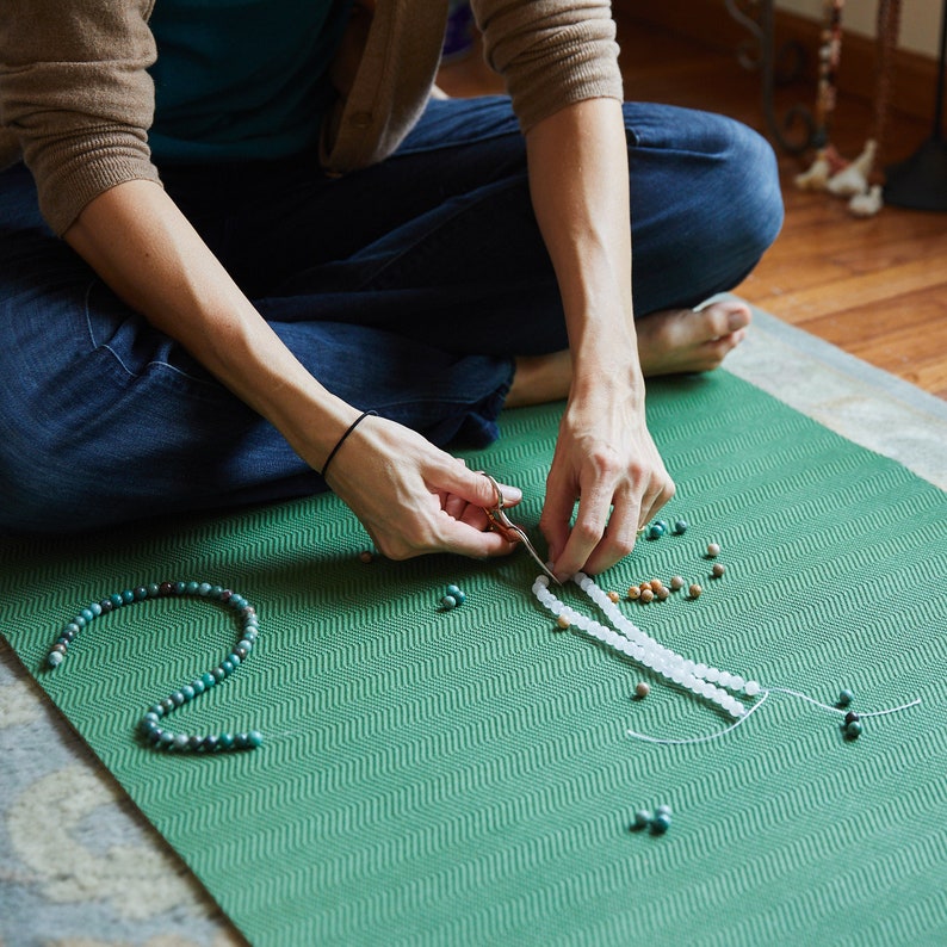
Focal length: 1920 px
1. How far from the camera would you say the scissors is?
It's roughly 4.4 feet from the lens.
